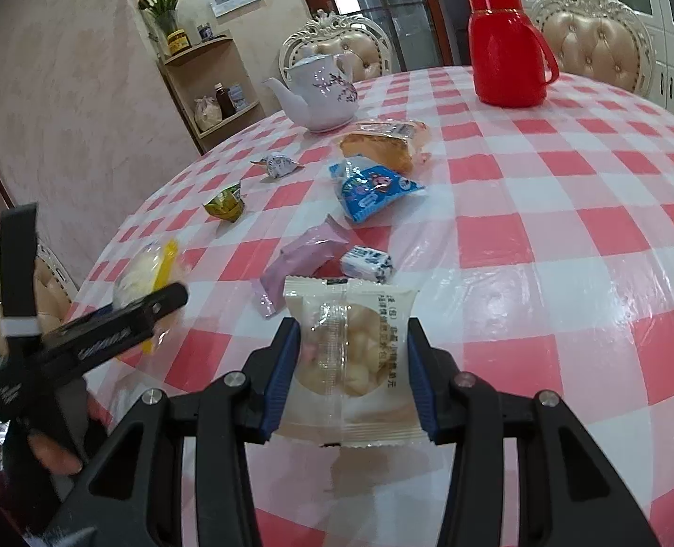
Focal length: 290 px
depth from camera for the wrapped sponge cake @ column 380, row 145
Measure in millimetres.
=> 295
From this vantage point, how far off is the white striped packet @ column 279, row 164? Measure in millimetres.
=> 407
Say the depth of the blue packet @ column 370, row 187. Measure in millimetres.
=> 245
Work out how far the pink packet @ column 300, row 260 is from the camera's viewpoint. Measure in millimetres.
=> 224
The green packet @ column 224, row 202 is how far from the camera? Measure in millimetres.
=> 348
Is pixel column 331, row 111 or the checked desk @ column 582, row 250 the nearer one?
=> checked desk @ column 582, row 250
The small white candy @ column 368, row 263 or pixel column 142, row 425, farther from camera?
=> small white candy @ column 368, row 263
